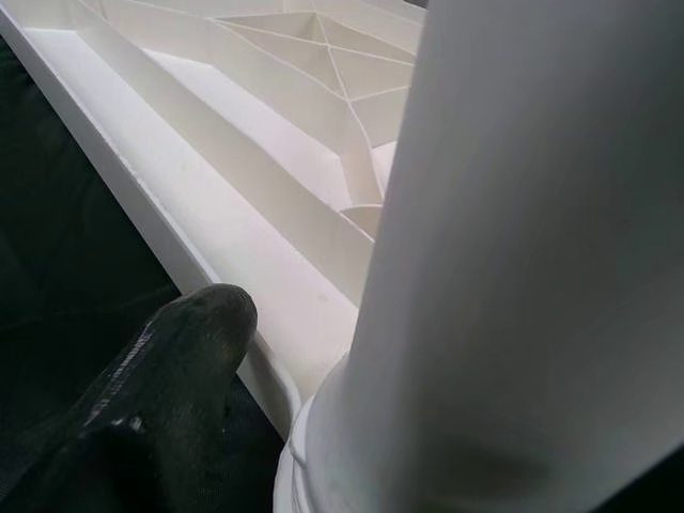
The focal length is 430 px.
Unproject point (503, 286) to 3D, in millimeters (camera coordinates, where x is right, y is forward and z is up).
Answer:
(24, 64, -5)

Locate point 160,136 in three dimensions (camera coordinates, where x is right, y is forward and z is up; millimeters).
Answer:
(-82, 194, 52)

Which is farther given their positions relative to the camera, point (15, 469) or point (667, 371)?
point (15, 469)

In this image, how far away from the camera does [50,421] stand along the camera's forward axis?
10.8cm

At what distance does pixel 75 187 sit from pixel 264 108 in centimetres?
10.4

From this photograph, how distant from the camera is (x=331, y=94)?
8.46 inches

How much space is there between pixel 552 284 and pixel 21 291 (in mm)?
152

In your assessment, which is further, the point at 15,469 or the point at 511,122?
the point at 15,469

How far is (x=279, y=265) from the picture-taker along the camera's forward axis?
0.497 feet

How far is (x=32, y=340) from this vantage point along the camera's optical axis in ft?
0.408

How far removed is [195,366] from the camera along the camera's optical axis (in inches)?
2.72

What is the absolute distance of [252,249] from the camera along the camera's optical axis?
155 mm

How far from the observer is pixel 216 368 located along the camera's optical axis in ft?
0.250

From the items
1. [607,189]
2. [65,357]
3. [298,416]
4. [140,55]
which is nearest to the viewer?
[607,189]

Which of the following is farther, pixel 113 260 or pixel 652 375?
pixel 113 260

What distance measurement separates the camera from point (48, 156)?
0.605 ft

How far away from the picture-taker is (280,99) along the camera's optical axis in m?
0.232

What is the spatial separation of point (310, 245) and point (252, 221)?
27 millimetres

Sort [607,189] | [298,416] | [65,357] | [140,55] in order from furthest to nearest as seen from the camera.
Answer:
[140,55] > [65,357] > [298,416] > [607,189]

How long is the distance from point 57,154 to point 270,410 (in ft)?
0.519

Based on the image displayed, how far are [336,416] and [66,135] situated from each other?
0.195 m

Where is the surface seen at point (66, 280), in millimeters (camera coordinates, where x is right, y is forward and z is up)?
(-90, 140, -10)

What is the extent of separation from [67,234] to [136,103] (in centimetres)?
8.7
